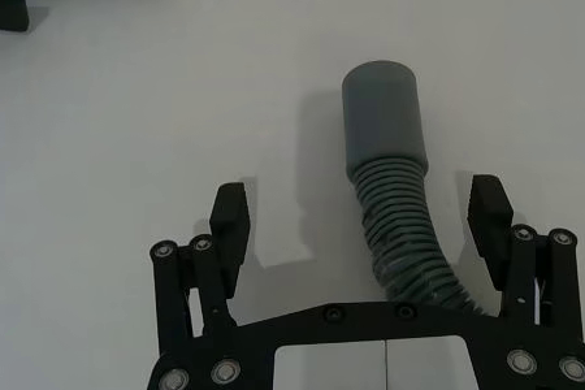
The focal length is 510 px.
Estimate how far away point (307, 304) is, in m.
0.165
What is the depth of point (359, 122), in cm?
16.6
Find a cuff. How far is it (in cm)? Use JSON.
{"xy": [384, 115], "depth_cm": 16.4}
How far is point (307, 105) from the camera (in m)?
0.199
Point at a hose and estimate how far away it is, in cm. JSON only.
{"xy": [399, 230], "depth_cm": 15.8}
